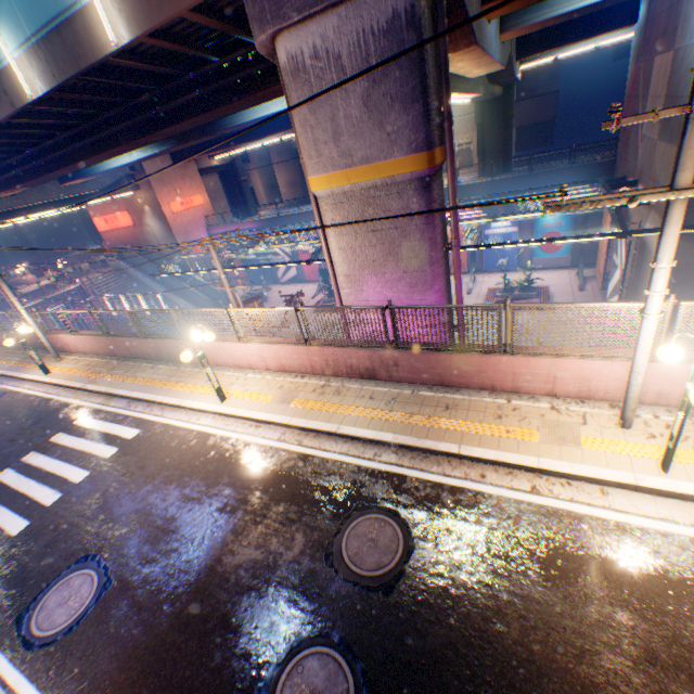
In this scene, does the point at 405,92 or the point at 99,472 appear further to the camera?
the point at 99,472

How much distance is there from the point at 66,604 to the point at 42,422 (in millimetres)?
8287

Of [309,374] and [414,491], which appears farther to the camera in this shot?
[309,374]

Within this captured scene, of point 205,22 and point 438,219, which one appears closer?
point 438,219

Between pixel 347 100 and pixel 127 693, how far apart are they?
35.9ft

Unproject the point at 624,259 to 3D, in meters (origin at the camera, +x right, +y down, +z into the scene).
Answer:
(12.26, -3.86, 15.35)

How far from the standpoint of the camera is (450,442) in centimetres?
707

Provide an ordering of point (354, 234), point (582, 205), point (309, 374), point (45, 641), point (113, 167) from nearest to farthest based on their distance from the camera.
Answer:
point (582, 205) < point (45, 641) < point (354, 234) < point (309, 374) < point (113, 167)

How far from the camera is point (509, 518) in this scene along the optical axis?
5727 millimetres

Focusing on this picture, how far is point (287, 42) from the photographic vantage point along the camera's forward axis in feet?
24.3

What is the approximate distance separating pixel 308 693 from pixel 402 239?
27.9ft

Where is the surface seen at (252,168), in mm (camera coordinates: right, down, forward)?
(-15253, -28675, 55781)

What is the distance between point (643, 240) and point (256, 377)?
18.0 meters

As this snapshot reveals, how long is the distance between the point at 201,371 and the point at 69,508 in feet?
17.0

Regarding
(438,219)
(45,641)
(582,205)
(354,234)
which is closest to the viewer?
(582,205)

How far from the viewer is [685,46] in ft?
39.6

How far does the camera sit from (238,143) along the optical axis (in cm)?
3162

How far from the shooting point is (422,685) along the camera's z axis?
13.9ft

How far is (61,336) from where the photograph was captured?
53.2 ft

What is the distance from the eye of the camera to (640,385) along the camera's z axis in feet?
19.6

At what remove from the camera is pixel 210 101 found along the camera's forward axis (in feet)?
43.3

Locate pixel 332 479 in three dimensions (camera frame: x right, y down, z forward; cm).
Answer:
(-30, 275, 719)

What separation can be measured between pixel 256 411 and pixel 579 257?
25357 millimetres
